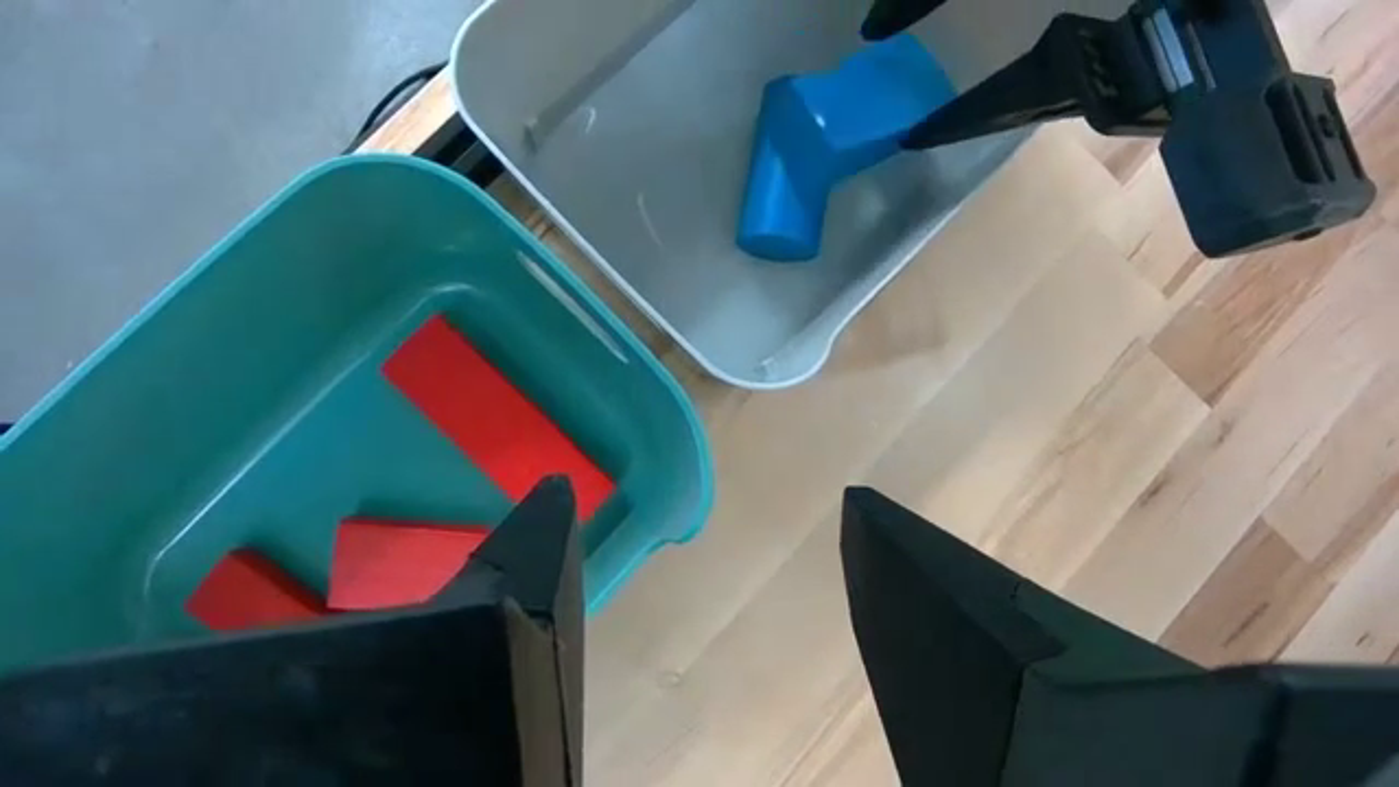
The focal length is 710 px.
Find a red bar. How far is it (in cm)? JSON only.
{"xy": [449, 381], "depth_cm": 25.2}
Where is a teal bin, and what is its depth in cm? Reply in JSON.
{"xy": [230, 433], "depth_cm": 24.8}
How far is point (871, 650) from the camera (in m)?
0.089
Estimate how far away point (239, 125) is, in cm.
93.8
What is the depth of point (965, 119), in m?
0.231
